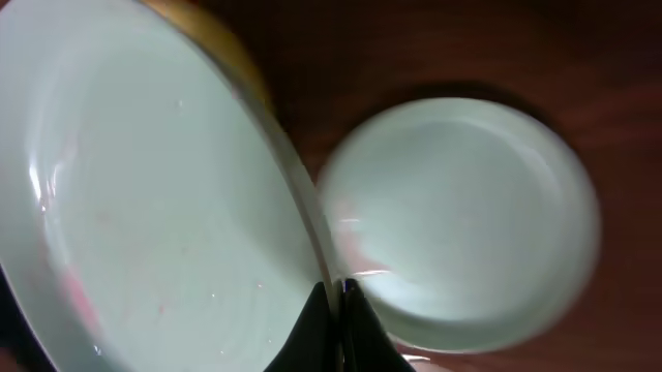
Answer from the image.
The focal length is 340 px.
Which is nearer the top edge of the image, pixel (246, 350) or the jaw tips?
The jaw tips.
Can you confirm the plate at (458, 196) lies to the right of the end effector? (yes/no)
Yes.
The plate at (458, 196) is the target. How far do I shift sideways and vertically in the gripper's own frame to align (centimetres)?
Right: 9.4 centimetres, then down: 3.8 centimetres.
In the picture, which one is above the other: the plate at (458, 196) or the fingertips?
The plate at (458, 196).
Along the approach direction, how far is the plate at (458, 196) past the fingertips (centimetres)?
~14.7 centimetres.
